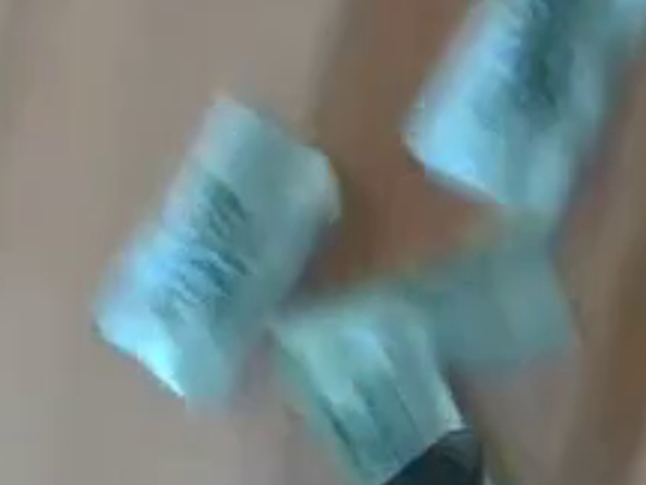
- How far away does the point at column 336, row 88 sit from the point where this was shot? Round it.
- 0.21 metres
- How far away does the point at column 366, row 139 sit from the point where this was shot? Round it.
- 0.21 metres
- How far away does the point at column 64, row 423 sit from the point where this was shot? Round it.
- 0.23 metres
